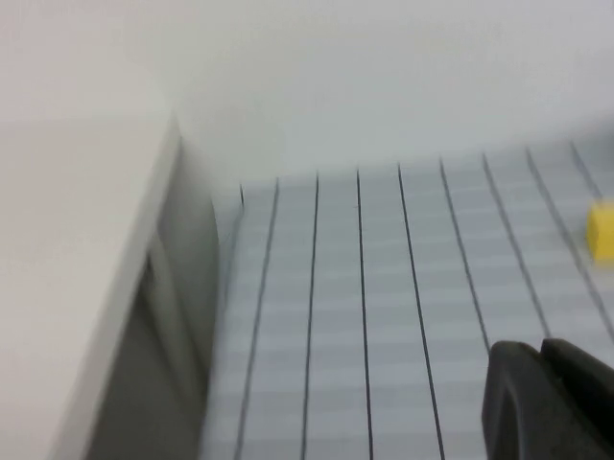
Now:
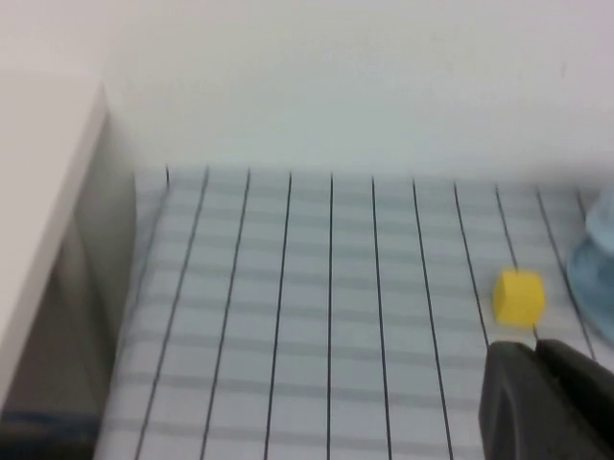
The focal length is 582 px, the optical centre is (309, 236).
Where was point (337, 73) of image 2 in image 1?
[383, 58]
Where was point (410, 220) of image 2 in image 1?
[485, 190]
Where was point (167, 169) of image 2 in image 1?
[241, 189]
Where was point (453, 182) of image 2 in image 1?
[524, 146]
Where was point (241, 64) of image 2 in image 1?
[291, 70]
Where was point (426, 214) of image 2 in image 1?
[501, 181]
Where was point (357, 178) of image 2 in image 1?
[424, 163]
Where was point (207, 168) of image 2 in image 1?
[277, 181]
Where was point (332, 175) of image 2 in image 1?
[399, 164]
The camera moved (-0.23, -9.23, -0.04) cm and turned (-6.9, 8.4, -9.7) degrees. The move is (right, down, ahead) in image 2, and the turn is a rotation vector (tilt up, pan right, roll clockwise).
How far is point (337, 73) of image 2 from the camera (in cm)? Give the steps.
Match in image 1: (383, 58)
Lens distortion: small
Without the rotation = (383, 58) rotated by (6.9, -8.4, 9.7) degrees = (335, -11)
Parallax in y = -11 - 73 = -84 px
Pixels from centre = -11 - 236 = -247 px
Depth = (focal length * move down - pixels from centre * move ahead) / parallax = (582 * (-9.23) - (-247) * (-0.04)) / (-84) = (-5371.86 - 9.88) / (-84) = -5381.74 / (-84) = 64.1 cm
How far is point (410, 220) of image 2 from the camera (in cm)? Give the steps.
Match in image 1: (485, 190)
Lens distortion: small
Without the rotation = (485, 190) rotated by (6.9, -8.4, 9.7) degrees = (408, 144)
Parallax in y = 144 - 220 = -76 px
Pixels from centre = 144 - 236 = -92 px
Depth = (focal length * move down - pixels from centre * move ahead) / parallax = (582 * (-9.23) - (-92) * (-0.04)) / (-76) = (-5371.86 - 3.68) / (-76) = -5375.54 / (-76) = 70.7 cm
